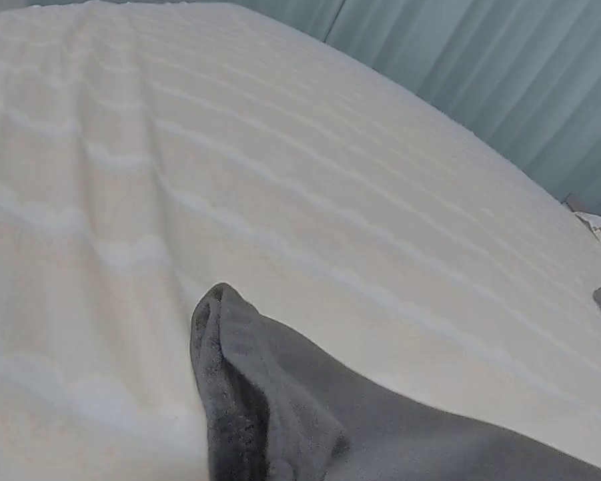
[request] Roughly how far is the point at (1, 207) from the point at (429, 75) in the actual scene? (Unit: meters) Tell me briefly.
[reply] Roughly 1.517 metres in a straight line.
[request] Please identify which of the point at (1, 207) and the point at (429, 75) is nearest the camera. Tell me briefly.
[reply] The point at (1, 207), by the look of it.
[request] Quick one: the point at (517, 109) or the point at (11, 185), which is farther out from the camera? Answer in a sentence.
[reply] The more distant is the point at (517, 109).
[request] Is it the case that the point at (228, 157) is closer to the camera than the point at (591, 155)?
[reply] Yep
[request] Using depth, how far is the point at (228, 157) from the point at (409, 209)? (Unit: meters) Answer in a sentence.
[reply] My estimate is 0.191 metres.
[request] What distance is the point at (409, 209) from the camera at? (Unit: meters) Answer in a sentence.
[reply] I'd estimate 0.359 metres.
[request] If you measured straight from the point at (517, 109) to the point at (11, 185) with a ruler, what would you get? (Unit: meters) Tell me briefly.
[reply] About 1.658 metres apart.
